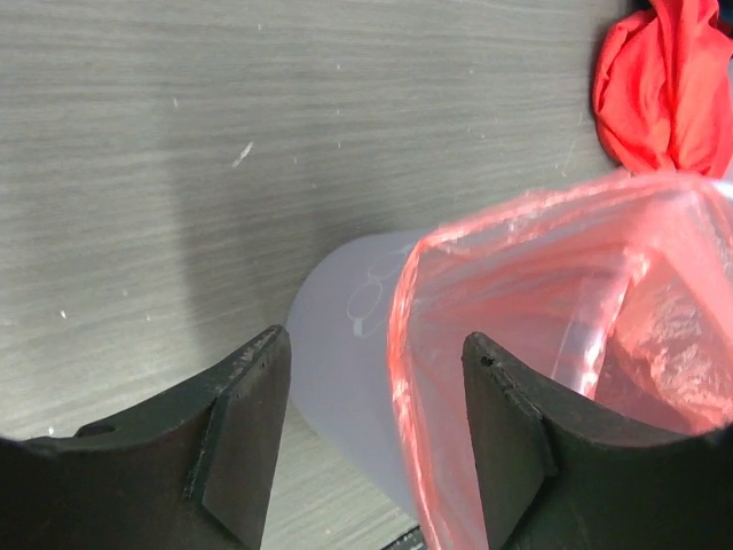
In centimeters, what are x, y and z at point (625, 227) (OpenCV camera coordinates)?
(9.4, -1.7, 17.6)

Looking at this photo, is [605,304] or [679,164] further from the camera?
[679,164]

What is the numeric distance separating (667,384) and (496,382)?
20.8 cm

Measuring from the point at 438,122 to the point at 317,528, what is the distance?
0.385m

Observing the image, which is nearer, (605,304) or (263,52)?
(605,304)

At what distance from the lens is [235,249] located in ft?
1.215

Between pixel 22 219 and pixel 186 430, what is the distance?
0.953ft

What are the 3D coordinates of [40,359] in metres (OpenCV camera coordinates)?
(-0.200, 0.052, 0.307)

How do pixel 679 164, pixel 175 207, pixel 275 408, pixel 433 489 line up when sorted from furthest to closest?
pixel 679 164 → pixel 175 207 → pixel 433 489 → pixel 275 408

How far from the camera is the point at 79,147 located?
0.311m

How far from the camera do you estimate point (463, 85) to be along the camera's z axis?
0.486 meters

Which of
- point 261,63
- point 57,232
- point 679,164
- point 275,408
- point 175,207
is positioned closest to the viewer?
point 275,408

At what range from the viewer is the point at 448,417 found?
0.661 feet

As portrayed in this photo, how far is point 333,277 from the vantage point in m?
0.366

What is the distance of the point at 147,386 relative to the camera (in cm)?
34.3

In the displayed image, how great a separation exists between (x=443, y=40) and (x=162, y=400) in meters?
0.464

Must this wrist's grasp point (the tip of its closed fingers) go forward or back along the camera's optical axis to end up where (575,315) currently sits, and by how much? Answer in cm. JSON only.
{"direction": "forward", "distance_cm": 2.0}

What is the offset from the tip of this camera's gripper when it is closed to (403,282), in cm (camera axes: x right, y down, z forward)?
(1.1, -1.6, 3.5)

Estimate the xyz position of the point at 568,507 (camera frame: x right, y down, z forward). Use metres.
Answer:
(0.027, 0.031, 0.065)

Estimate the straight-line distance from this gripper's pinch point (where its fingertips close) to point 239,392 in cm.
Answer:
5.9

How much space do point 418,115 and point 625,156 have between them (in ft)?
1.079

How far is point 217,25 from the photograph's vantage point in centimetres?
35.2

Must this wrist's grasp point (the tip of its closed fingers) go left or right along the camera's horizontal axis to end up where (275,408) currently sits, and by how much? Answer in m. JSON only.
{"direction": "left", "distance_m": 0.026}

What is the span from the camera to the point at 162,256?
0.342 meters

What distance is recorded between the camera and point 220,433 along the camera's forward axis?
86 mm

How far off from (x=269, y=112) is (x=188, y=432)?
34.0cm

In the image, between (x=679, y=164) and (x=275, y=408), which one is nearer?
(x=275, y=408)
